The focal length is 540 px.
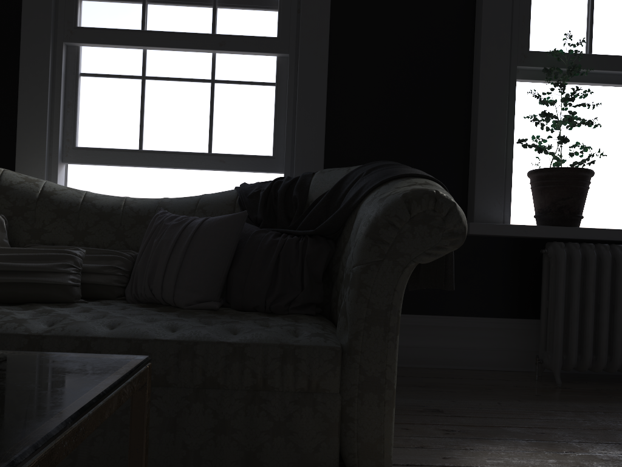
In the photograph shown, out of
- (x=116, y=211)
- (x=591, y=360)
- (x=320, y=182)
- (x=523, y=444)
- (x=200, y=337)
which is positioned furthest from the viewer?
(x=591, y=360)

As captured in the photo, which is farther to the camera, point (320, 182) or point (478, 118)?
point (478, 118)

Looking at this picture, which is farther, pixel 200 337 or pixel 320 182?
pixel 320 182

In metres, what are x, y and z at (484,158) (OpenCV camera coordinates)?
(1.06, -0.52, 3.30)

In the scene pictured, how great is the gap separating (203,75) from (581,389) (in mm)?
2889

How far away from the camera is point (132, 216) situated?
8.93ft

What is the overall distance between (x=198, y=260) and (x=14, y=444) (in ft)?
6.07

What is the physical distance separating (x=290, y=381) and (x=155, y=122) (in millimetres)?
2198

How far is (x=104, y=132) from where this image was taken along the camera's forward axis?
11.0 ft

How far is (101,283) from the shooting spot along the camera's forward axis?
2.43 m

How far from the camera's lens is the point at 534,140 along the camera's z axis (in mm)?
3395

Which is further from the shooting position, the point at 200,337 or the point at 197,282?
the point at 197,282

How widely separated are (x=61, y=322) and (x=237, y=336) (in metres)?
0.62

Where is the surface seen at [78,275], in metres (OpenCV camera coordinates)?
(-1.01, 0.14, 2.33)

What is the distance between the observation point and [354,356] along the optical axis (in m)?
1.74

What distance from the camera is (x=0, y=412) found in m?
0.53

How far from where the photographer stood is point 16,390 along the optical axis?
610mm

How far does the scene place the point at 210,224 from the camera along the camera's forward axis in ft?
7.74

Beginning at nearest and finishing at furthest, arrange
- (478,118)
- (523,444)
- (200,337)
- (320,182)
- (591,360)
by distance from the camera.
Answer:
(200,337) < (523,444) < (320,182) < (591,360) < (478,118)

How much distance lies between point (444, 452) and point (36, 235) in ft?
6.91

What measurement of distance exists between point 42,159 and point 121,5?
3.45 ft

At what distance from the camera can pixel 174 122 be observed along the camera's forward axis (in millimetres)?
3349

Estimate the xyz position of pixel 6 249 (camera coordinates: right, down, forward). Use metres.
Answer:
(-1.29, 0.02, 2.28)
